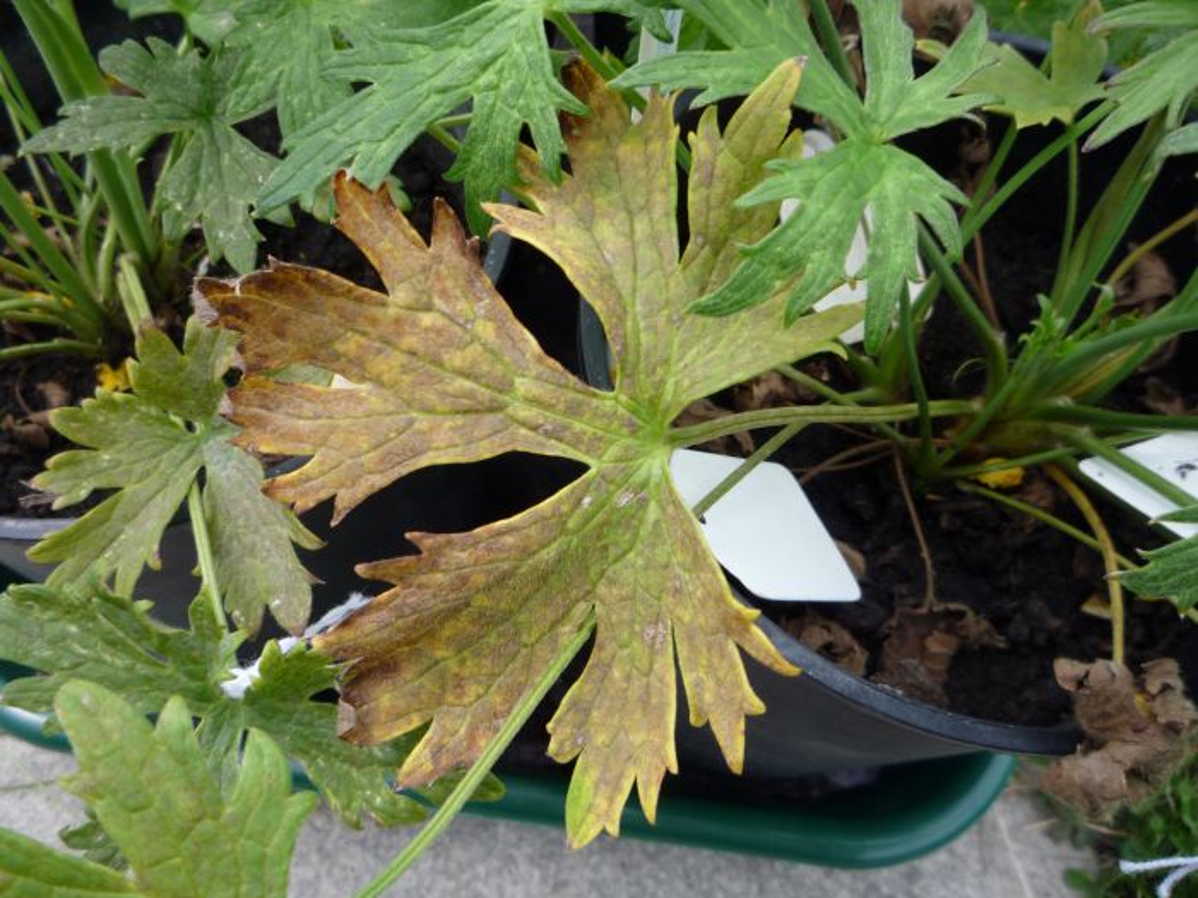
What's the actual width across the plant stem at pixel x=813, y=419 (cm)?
Probably around 0.3 cm.
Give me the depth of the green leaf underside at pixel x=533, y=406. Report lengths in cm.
26.9 cm or so.
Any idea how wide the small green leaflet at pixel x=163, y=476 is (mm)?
That'd be about 54 mm.
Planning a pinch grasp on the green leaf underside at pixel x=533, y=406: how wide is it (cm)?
Around 9.6 cm across.
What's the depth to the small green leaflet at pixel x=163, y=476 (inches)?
Approximately 11.7 in.
